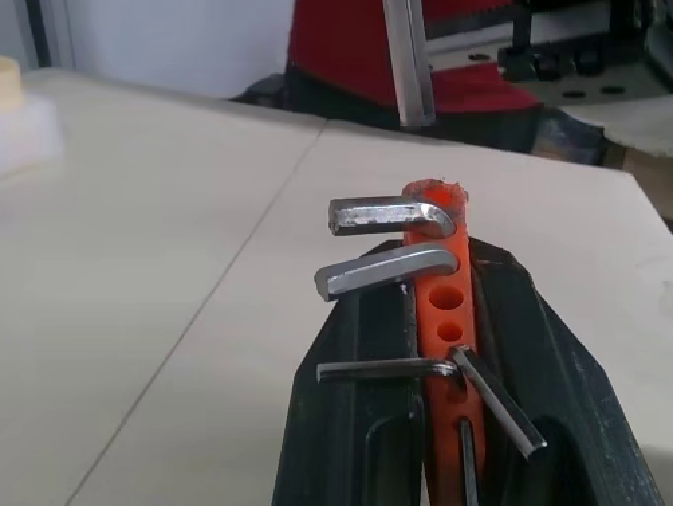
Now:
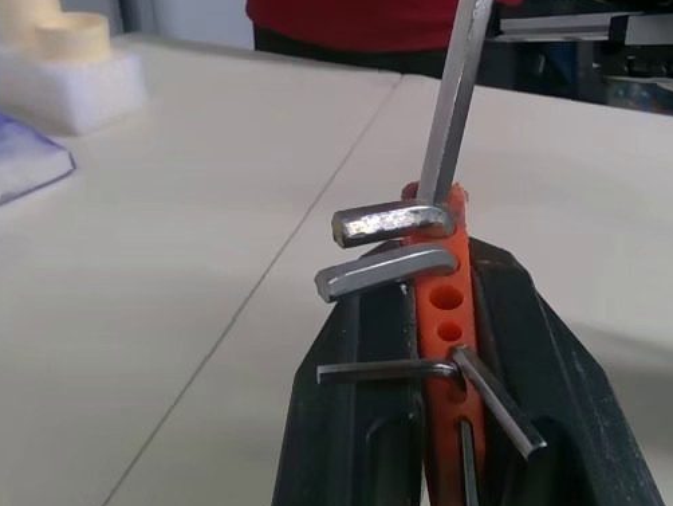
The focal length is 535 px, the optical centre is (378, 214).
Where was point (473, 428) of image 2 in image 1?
on the gripper
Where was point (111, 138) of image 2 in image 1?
[20, 188]
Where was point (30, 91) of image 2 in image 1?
out of view
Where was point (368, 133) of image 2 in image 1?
[291, 183]
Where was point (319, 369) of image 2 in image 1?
on the gripper
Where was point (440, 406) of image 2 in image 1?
on the gripper
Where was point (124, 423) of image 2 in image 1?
out of view
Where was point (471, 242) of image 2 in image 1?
on the gripper
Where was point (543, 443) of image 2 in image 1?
on the gripper
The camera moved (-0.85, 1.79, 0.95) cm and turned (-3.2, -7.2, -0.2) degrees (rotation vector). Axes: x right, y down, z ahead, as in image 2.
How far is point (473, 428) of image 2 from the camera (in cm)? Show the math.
Match in image 1: it moves with the camera, so can't triangulate
Estimated depth ≈ 6.4 cm
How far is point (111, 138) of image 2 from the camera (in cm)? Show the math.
Match in image 1: (20, 188)
Lens distortion: small
Without the rotation = (20, 188) rotated by (3.2, 7.2, 0.2) degrees = (109, 160)
Disparity in y = 160 − 138 = 22 px
Pixels from centre = 160 − 214 = -54 px
Depth = (focal length × move down − pixels from centre × move ahead) / disparity = (535 × 1.79 − (-54) × 0.95) / 22 = (957.65 − (-51.3)) / 22 = 1008.95 / 22 = 45.9 cm
